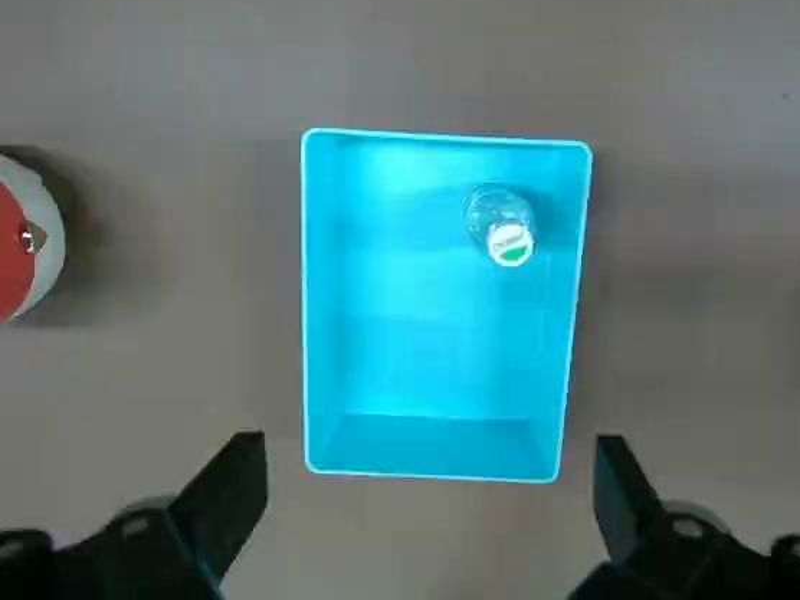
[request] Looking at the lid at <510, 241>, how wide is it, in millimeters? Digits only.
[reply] 32
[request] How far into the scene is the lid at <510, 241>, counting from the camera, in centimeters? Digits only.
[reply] 40.3
